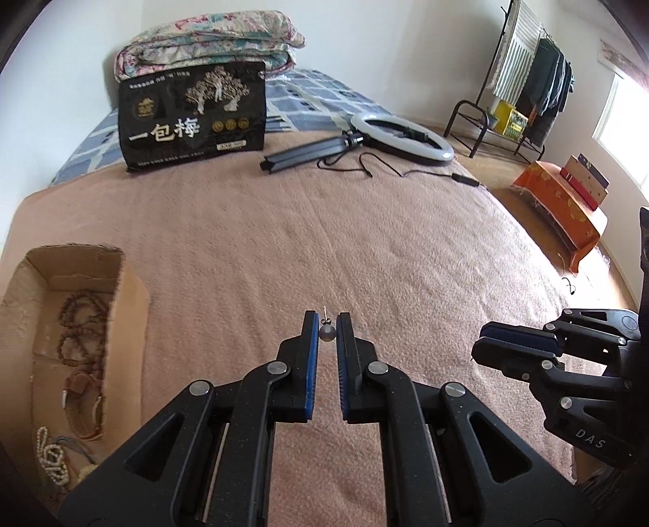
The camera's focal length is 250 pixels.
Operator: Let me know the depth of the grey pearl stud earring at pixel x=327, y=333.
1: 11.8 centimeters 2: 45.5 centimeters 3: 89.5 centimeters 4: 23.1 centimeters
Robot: 1
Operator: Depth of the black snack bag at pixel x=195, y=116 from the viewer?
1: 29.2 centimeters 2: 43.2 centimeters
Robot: 1
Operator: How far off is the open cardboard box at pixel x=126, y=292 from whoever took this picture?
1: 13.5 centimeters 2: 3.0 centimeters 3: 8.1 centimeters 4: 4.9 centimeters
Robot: 1
